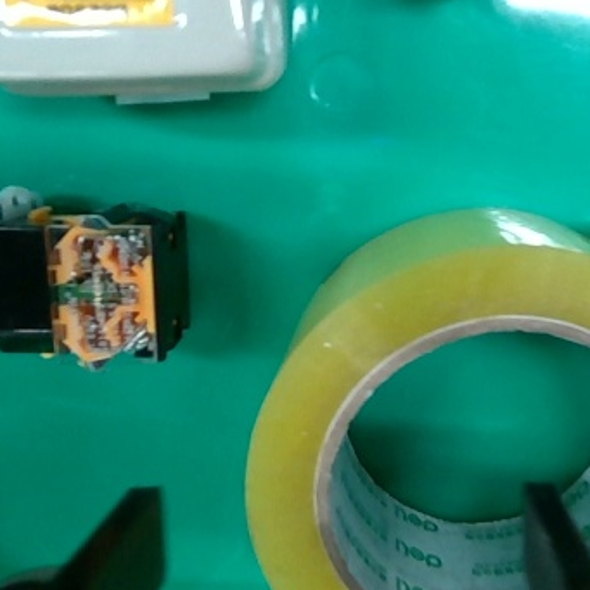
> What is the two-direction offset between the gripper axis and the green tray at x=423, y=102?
right: 1.9 cm, up: 9.9 cm
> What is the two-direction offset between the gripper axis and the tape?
right: 0.8 cm, down: 1.4 cm
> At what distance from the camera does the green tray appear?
17.0 cm
